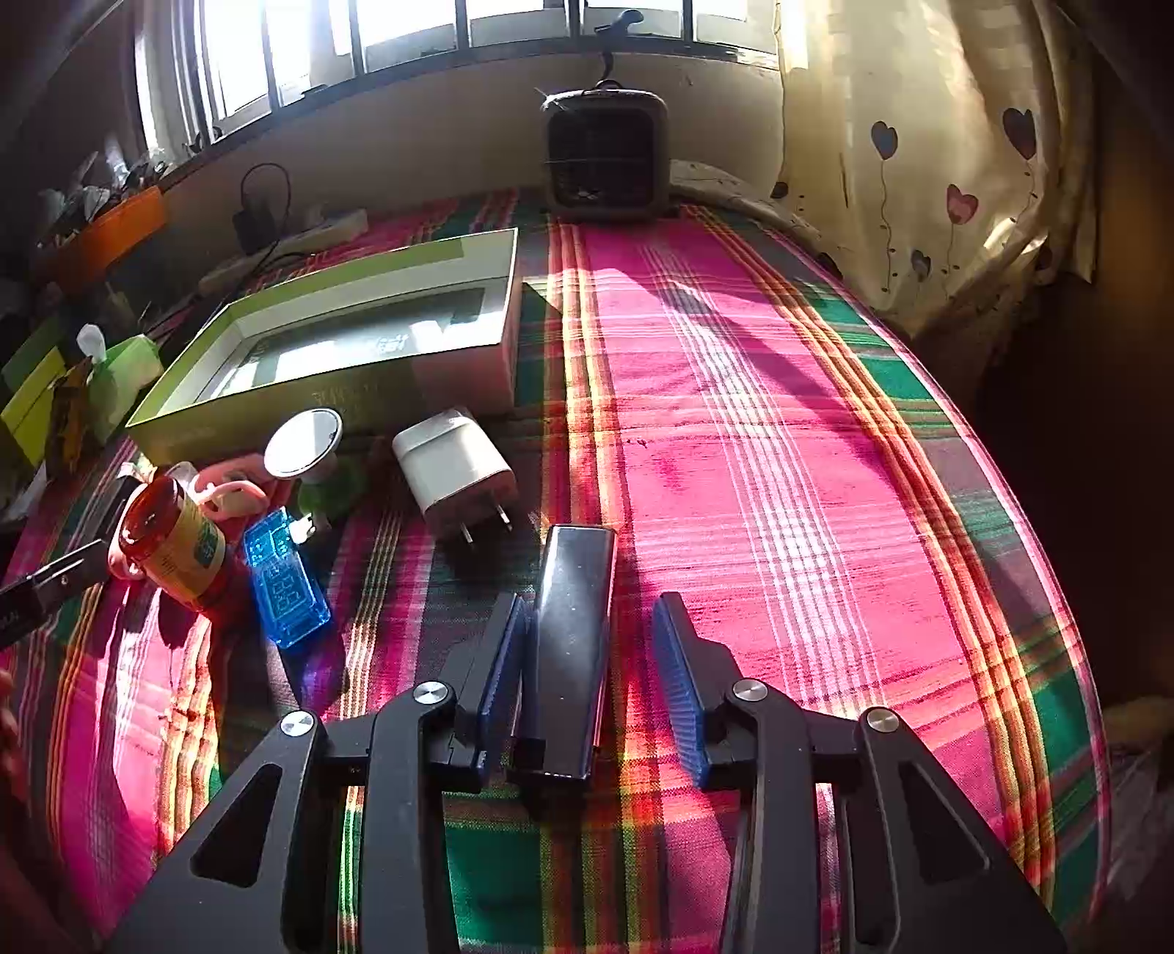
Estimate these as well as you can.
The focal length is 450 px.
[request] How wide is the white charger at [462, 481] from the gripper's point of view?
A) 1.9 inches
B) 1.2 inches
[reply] B
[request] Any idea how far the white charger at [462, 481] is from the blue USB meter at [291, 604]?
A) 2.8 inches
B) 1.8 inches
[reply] A
